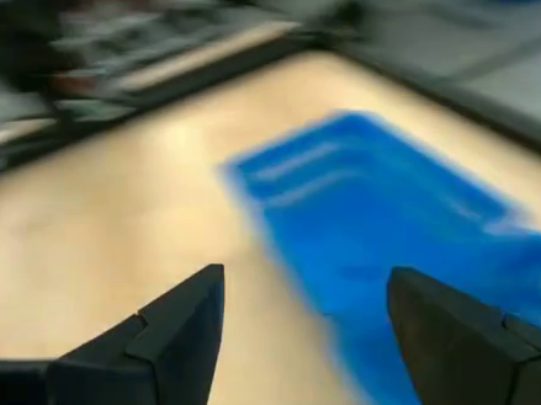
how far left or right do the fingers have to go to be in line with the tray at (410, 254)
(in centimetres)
8.3 centimetres to the right.

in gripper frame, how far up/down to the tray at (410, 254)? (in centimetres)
6.0 centimetres down.

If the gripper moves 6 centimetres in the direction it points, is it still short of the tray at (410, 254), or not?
Yes.

